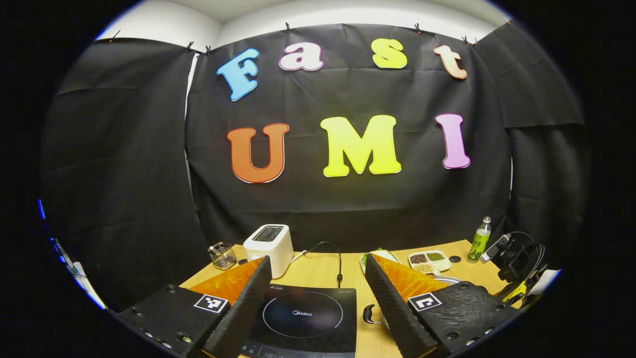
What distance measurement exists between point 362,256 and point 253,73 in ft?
3.538

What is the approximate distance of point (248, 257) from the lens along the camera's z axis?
523mm

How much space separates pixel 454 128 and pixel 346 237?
758 mm

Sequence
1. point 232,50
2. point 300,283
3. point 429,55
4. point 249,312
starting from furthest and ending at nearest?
point 232,50
point 429,55
point 300,283
point 249,312

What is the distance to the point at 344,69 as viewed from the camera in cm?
71.5

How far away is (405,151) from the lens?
0.715 meters

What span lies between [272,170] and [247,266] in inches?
27.45

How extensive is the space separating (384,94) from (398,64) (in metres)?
0.234

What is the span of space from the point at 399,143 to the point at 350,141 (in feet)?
0.688

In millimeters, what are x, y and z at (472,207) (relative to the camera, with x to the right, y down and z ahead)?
(755, 157, 667)

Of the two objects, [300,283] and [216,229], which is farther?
[216,229]

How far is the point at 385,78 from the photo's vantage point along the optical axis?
2.284 ft

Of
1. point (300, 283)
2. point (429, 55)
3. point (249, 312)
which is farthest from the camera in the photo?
point (429, 55)

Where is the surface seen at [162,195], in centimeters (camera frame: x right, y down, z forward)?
(-72.3, 8.4, 63.7)

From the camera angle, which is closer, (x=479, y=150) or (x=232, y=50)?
(x=479, y=150)

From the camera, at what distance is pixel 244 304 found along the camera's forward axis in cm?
7.5

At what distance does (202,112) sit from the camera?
2.577 ft

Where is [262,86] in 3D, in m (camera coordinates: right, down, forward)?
(-0.266, -0.504, 0.760)

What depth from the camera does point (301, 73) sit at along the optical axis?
737mm

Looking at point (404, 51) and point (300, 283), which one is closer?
point (300, 283)

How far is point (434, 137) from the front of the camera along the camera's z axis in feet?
2.235

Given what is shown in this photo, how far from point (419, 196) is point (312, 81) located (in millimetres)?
750

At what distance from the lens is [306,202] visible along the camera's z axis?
2.599 ft
